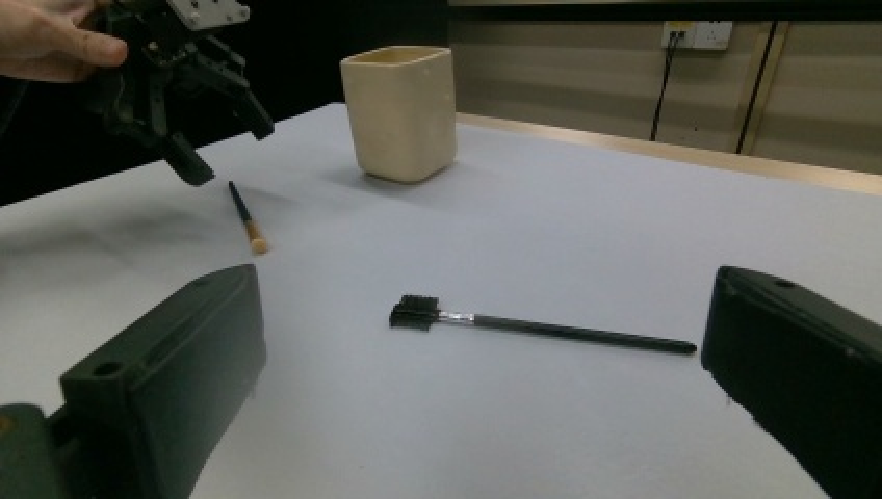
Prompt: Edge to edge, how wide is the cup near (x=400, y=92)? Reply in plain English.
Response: Best guess: 96 millimeters.

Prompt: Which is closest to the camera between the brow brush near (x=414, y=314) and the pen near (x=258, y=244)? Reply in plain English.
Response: The nearer one is the brow brush.

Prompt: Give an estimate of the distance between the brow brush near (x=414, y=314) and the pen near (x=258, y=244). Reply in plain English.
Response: 151 millimeters

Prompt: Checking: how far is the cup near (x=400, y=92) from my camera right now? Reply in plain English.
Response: I'd estimate 379 millimeters.

